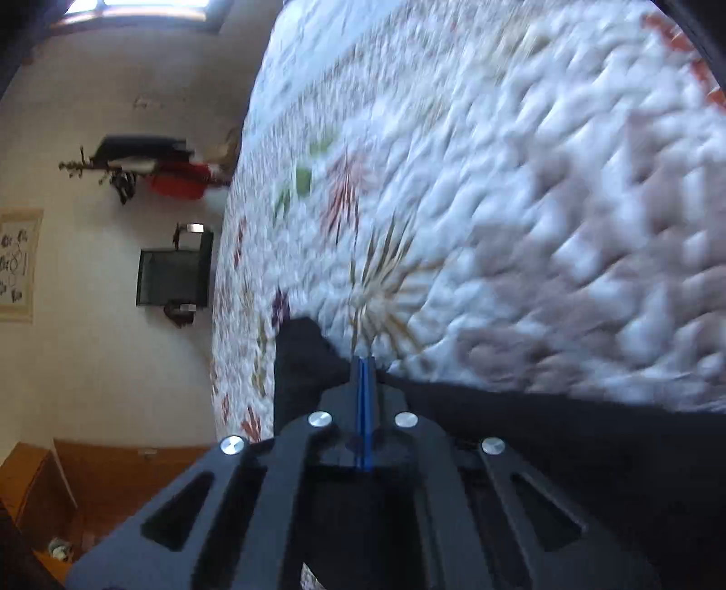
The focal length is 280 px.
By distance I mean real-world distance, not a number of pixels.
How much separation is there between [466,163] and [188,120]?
2616 millimetres

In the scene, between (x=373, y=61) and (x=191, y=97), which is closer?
(x=373, y=61)

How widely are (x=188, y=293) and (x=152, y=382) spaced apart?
32.50 inches

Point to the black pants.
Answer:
(545, 436)

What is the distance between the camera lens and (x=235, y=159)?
1.812 metres

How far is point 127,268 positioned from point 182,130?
1.209 meters

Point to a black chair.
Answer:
[175,277]

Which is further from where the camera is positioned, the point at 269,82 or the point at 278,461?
the point at 269,82

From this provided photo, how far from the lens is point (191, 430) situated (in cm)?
183.9

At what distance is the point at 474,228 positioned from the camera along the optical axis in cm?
9.1

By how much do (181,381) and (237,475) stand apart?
2.391 m

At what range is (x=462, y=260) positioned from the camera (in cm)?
9.5

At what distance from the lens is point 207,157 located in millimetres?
1743

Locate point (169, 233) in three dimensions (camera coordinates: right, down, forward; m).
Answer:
(-1.531, -0.510, 1.770)

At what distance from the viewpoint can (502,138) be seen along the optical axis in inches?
3.17

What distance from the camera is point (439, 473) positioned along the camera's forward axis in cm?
6.2

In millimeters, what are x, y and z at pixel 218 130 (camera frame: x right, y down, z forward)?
(-1260, -1454, 1853)

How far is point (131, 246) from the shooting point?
1.564m

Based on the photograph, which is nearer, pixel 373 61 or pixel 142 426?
pixel 373 61
